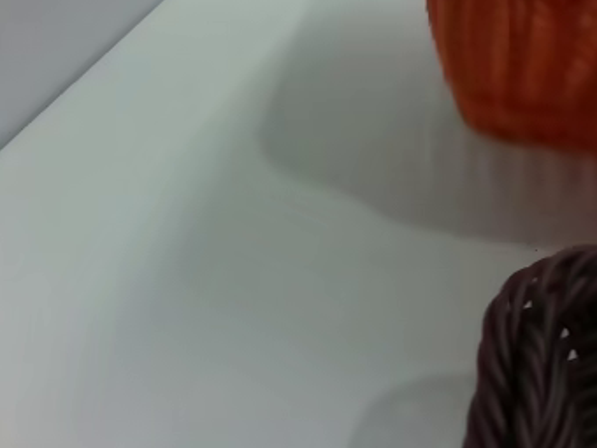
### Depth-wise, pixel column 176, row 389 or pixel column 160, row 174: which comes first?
pixel column 176, row 389

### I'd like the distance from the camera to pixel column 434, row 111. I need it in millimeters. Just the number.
492

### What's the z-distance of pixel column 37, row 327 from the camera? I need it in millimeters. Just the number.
399

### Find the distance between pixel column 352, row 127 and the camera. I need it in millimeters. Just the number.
485

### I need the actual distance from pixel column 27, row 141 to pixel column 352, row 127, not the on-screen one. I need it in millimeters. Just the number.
146

